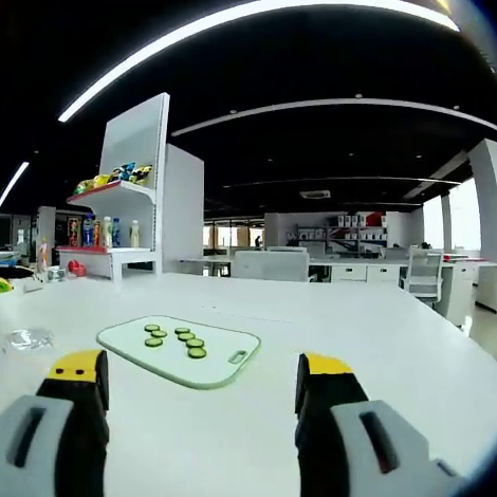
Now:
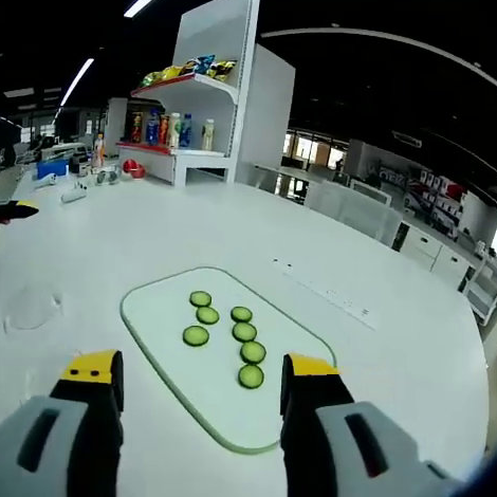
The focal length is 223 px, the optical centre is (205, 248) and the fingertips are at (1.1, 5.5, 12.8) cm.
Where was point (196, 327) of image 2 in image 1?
[153, 339]
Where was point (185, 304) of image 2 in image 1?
[142, 331]
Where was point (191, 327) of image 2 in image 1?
[149, 339]
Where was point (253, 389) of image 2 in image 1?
[200, 358]
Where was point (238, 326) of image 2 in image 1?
[181, 334]
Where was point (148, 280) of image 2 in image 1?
[113, 324]
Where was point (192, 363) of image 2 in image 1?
[155, 353]
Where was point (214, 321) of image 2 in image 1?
[164, 335]
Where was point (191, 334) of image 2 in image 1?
[150, 341]
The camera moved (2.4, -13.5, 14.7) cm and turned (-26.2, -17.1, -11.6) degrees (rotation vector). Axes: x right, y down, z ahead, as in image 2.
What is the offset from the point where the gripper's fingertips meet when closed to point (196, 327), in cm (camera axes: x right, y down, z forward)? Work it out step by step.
Match in image 1: (153, 339)
Lens distortion: small
Corrected for the turn = (153, 339) rotated by (26.2, 17.1, 11.6) degrees = (217, 227)
Disparity in y = 227 - 327 = -100 px
Pixels from centre = 227 - 248 = -21 px
Depth = (focal length * move down - pixels from centre * move ahead) / disparity = (223 * (-13.5) - (-21) * 14.7) / (-100) = (-3010.5 - (-308.7)) / (-100) = -2701.8 / (-100) = 27.0 cm
Right of the camera ~ -1.1 cm
Down from the camera ~ 10.1 cm
From the fingertips = (right, down, depth) - fingertips = (-1.1, 10.1, 27.0) - (1.1, 5.5, 12.8) = (-2.2, 4.6, 14.2) cm
Between the fingers? no
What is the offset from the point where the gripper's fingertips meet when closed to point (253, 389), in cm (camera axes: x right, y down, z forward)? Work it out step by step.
Match in image 1: (200, 358)
Lens distortion: too large to triangulate
Depth by eye ~ 20.8 cm
Right of the camera ~ 5.3 cm
Down from the camera ~ 15.7 cm
From the fingertips = (right, down, depth) - fingertips = (5.3, 15.7, 20.8) - (1.1, 5.5, 12.8) = (4.2, 10.2, 8.0) cm
Between the fingers? no
